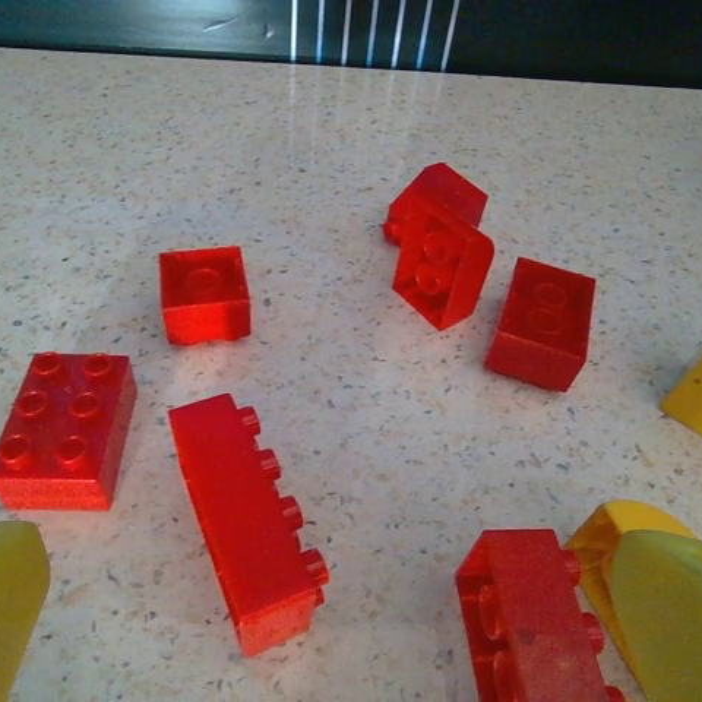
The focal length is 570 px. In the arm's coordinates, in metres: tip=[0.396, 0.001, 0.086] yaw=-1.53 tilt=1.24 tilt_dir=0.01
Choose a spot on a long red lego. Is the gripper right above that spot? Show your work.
Long red lego: at (249, 518)
Where the gripper would land: (304, 680)
Gap right in the picture ≈ -0.016 m
Gap up in the picture ≈ 0.029 m
Picture right, in the arm's axes = (cos(yaw), sin(yaw)) = (cos(-1.53), sin(-1.53)) = (0.041, -0.999)
Picture up, in the arm's axes = (-sin(yaw), cos(yaw)) = (0.999, 0.041)
Move = gap right × picture right + gap up × picture up = -0.016 × (0.041, -0.999) + 0.029 × (0.999, 0.041) = (0.028, 0.017) m
New position = tip + move = (0.396, 0.001) + (0.028, 0.017) = (0.424, 0.018) m
Length of the move = √(0.028² + 0.017²) = 0.033 m
Lined up (within 0.02 m)? 0.033 ≥ 0.02, so no
